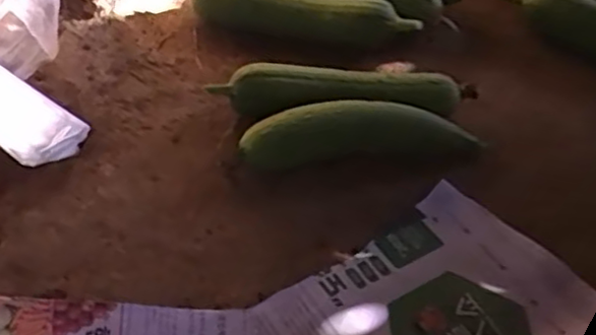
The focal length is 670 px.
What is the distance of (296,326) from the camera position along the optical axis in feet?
1.70

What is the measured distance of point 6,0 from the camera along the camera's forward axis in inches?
26.05

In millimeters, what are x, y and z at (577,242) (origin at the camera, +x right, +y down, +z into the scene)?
(245, 68, 630)

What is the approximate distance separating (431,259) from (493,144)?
0.17 m

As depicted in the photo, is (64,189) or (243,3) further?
(243,3)

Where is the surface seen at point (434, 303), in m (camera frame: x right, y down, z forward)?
(0.107, 0.108, 0.544)

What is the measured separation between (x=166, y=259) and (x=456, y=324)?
9.30 inches

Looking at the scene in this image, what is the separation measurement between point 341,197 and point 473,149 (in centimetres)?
13.5

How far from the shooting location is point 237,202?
582 millimetres

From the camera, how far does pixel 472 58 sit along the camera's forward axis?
727 millimetres

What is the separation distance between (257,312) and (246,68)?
0.23m

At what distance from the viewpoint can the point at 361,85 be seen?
2.067 ft

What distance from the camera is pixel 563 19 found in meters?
0.77

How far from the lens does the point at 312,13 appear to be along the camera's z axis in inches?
28.38

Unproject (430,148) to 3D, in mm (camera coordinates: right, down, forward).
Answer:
(119, -16, 633)

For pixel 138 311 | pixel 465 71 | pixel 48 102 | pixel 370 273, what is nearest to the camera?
pixel 138 311

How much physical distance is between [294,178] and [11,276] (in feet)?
0.84

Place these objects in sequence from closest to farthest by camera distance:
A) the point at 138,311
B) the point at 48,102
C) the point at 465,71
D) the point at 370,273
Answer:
1. the point at 138,311
2. the point at 370,273
3. the point at 48,102
4. the point at 465,71

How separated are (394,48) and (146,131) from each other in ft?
0.91

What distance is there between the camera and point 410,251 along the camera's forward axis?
0.58m

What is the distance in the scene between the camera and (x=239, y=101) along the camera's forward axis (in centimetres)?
63.4

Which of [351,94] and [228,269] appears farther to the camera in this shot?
[351,94]

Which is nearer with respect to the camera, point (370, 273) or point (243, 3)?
point (370, 273)
